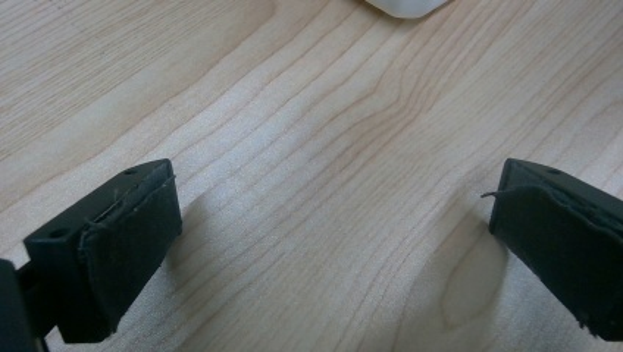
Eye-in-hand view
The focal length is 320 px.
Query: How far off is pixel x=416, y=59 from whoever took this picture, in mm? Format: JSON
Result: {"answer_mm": 129}
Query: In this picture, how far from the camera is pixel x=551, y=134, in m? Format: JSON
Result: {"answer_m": 0.113}
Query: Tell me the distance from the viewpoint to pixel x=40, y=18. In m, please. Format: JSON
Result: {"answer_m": 0.137}
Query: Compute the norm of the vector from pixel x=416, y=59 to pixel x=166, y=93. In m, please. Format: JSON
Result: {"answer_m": 0.100}
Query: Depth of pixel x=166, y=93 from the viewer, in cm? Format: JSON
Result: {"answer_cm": 12.2}
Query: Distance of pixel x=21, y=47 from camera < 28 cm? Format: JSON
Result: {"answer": true}
